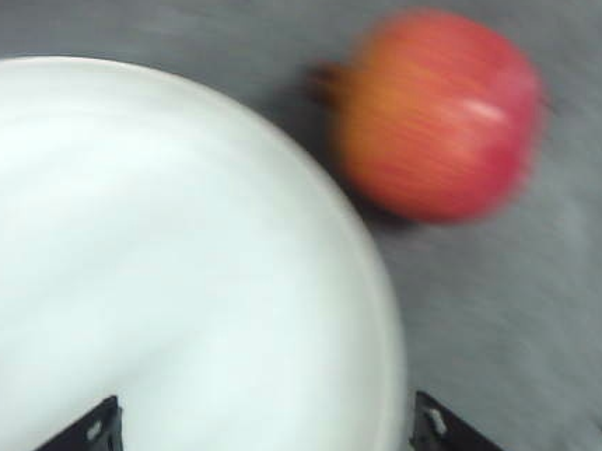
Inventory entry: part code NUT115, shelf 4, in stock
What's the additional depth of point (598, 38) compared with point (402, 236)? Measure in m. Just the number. 0.091
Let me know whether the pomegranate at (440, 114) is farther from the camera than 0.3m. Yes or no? No.
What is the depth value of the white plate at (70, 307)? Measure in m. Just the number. 0.223
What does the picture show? A blurry view of a round white dish and a red-orange fruit on a dark grey surface, with dark gripper tips at the bottom edge.
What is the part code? The part code is NUT115.
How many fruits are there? Just one
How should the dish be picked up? Grip the rim and keep it level
